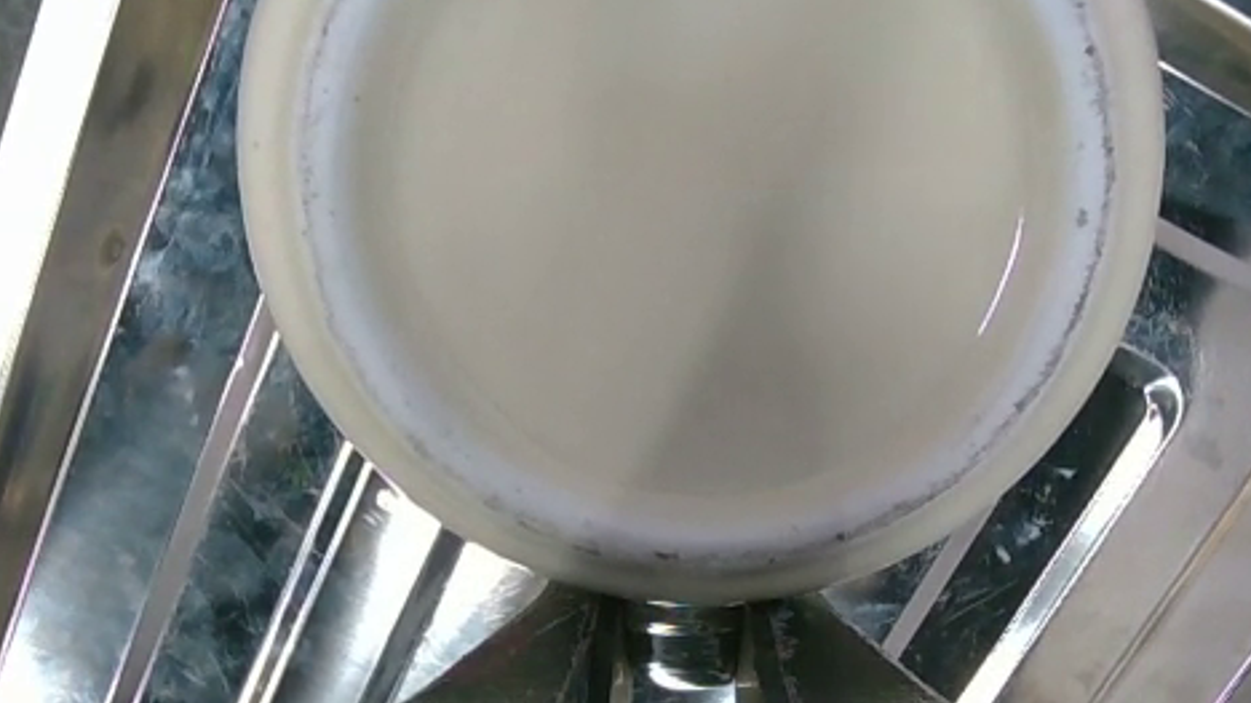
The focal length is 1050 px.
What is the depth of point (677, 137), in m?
0.09
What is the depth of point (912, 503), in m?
0.10
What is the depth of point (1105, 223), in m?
0.09
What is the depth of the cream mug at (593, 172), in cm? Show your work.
Physical size: about 8.3 cm
Edge pixels: (239, 172), (1158, 172)
Size in the image = 1158 - 239 = 919 px
Distance from the camera = focal length * physical size / size in the image = 1050 * 8.3 / 919 = 9.5 cm
